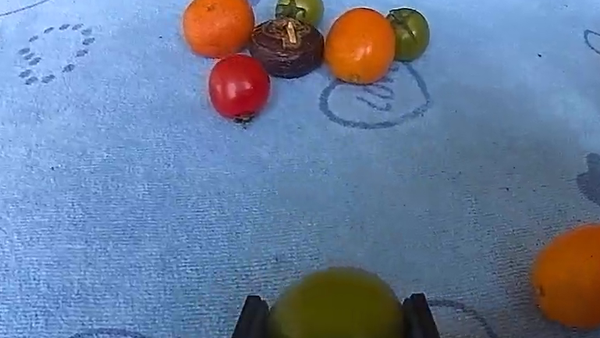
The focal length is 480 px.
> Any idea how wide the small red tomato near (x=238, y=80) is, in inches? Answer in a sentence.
The real width of the small red tomato near (x=238, y=80) is roughly 1.1 in.
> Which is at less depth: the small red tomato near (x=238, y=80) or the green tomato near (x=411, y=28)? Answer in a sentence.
Weighing the small red tomato near (x=238, y=80) against the green tomato near (x=411, y=28) for camera distance, the nearer is the small red tomato.
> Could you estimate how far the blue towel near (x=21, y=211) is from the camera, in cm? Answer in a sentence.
The blue towel near (x=21, y=211) is at a depth of 16.6 cm.
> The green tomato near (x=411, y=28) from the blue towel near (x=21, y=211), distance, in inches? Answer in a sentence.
Measured in 3D, the distance from the green tomato near (x=411, y=28) to the blue towel near (x=21, y=211) is 8.4 in.
